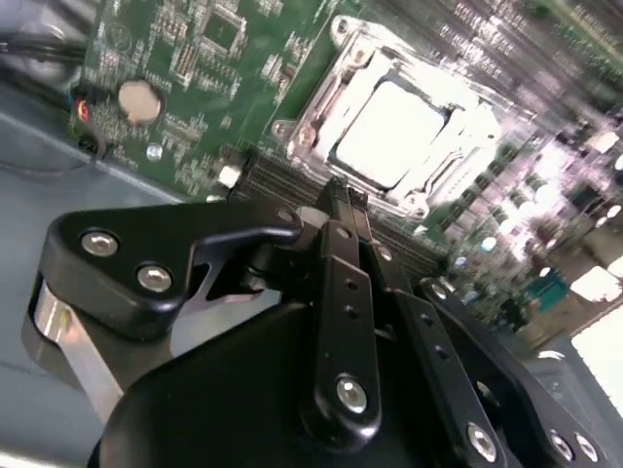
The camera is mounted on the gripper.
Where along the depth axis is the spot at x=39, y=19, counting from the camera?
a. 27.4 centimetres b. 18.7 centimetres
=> b. 18.7 centimetres
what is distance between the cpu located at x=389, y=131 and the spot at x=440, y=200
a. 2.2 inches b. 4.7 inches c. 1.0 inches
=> a. 2.2 inches
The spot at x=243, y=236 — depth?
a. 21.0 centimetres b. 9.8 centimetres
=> b. 9.8 centimetres
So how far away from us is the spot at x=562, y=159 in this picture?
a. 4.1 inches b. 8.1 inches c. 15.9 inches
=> b. 8.1 inches
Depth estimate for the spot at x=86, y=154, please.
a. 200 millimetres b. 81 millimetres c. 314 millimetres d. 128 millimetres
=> a. 200 millimetres
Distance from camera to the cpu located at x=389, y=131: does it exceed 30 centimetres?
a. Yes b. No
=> b. No
